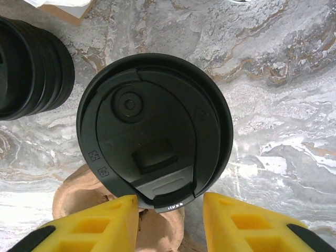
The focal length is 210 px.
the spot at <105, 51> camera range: 21.4cm.
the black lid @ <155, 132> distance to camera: 10.1cm.
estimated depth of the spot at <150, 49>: 21.0cm.
